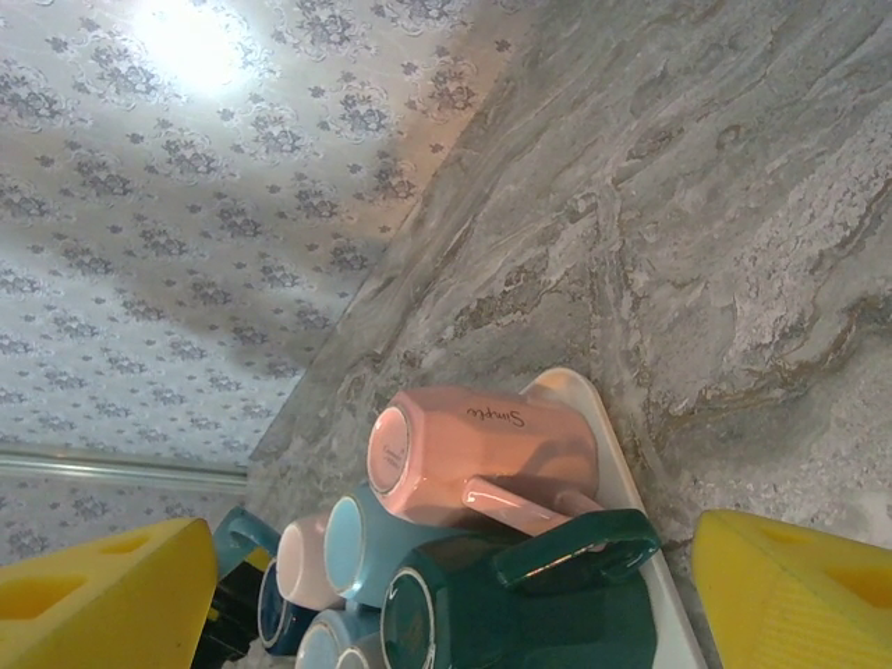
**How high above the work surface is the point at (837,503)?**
0.0 centimetres

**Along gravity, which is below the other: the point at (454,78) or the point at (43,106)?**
the point at (454,78)

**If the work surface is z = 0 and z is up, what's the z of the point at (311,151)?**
12.5 centimetres

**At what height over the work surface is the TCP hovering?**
19.1 centimetres

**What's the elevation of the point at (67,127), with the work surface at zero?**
32.6 centimetres

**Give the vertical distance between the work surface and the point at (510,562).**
8.6 centimetres

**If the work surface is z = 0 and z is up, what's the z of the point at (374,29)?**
12.1 centimetres

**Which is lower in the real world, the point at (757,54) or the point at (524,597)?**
the point at (757,54)

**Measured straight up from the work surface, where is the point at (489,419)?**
7.7 centimetres

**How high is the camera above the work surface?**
24.7 centimetres

